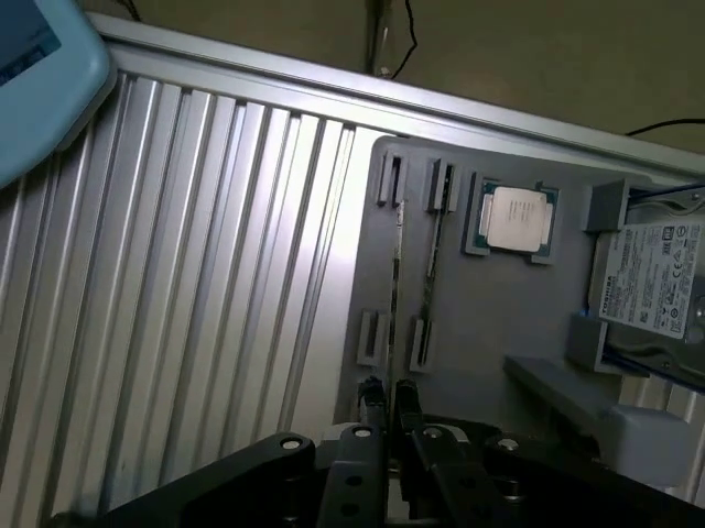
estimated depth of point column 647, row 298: 24.3 centimeters.
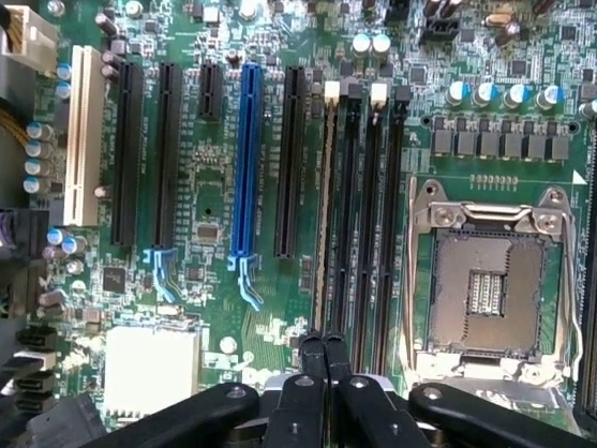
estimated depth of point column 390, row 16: 19.6 centimeters.
